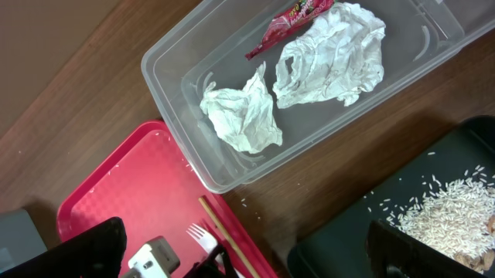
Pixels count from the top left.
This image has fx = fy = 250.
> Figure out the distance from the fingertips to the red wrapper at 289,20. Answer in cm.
29.3 cm.
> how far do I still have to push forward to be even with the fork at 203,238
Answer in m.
The fork at 203,238: 0.202 m.
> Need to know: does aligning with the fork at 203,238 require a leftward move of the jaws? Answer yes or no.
yes
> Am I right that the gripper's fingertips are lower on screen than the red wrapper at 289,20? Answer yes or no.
Yes.
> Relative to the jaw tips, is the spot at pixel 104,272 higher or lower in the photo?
The spot at pixel 104,272 is lower in the photo.
